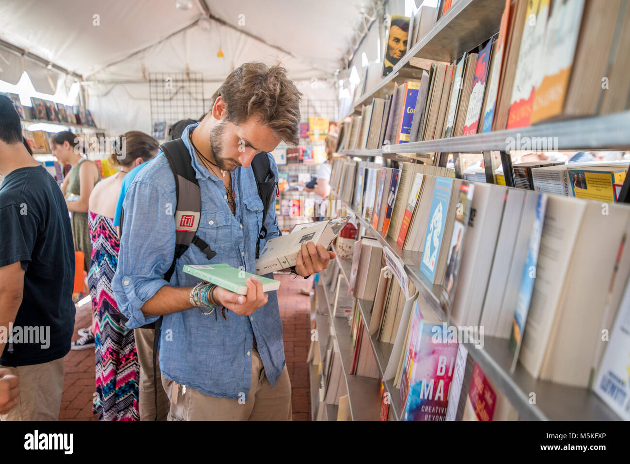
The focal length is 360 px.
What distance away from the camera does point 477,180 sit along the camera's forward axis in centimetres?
138

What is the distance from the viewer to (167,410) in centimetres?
233

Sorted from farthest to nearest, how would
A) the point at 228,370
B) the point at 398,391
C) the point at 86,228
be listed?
the point at 86,228 → the point at 228,370 → the point at 398,391

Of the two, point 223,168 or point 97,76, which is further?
point 97,76

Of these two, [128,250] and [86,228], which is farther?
[86,228]

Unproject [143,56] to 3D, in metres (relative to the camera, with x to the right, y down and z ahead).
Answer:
(-2.95, -3.00, 6.24)

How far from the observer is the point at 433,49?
1.35m

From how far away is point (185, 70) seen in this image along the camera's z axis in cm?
638

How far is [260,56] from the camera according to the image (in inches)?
238

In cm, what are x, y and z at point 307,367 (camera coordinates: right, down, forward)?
(-8, 136, 366)

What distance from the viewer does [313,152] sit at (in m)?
6.49

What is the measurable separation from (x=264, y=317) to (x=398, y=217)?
2.26ft

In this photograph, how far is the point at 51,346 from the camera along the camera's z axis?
5.67 feet

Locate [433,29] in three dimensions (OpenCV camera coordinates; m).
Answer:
(0.39, -0.66, 1.19)

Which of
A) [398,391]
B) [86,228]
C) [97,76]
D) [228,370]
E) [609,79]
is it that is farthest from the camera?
[97,76]

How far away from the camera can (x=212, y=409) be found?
1.39 metres

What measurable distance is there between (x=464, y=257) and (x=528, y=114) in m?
0.29

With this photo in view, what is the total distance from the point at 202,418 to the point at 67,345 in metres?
0.95

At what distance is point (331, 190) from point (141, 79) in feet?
15.5

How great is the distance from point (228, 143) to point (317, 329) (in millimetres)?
2199

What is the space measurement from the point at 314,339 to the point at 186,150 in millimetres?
2608

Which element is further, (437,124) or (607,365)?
(437,124)

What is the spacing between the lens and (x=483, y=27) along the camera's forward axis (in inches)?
45.0
